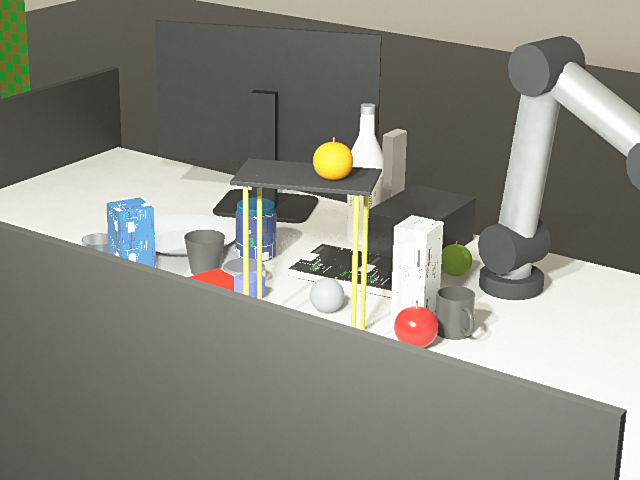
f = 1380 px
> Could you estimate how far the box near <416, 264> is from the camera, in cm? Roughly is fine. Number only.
252
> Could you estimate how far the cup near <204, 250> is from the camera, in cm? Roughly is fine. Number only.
276
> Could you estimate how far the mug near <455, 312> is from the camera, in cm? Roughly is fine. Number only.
251
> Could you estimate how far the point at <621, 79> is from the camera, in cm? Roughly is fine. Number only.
680
